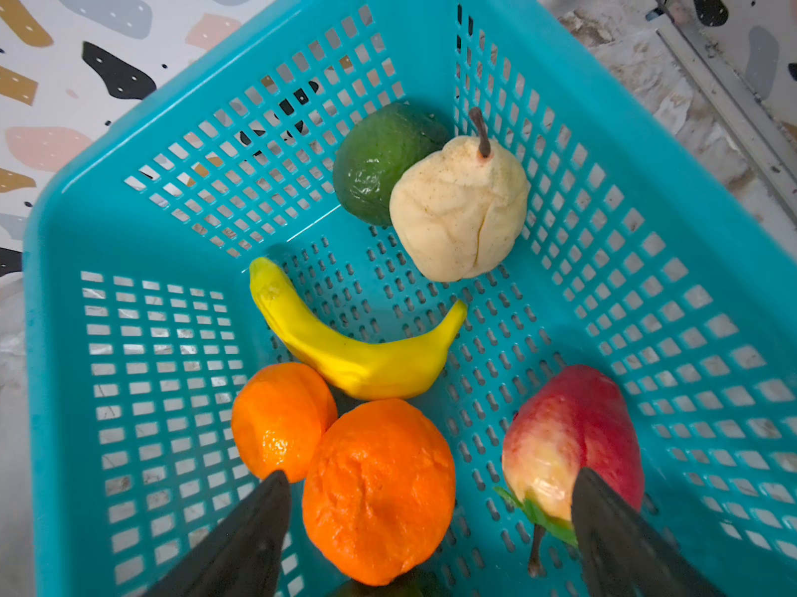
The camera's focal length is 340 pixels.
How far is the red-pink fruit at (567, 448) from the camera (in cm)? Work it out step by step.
Actual span ≈ 6.1 cm
Edge pixels: (502, 467), (634, 430)
Span in pixels = √((634 - 502)² + (467 - 430)²) = 137 px
Depth = focal length · actual span / span in pixels = 340 · 6.1 / 137 = 15.1 cm
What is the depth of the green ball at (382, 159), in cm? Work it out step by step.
Actual span ≈ 7.4 cm
Edge pixels: (348, 211), (419, 105)
Span in pixels = √((419 - 348)² + (211 - 105)²) = 128 px
Depth = focal length · actual span / span in pixels = 340 · 7.4 / 128 = 19.7 cm
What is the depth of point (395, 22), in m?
0.184
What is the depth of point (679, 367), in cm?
13.0
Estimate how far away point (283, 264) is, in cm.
25.6
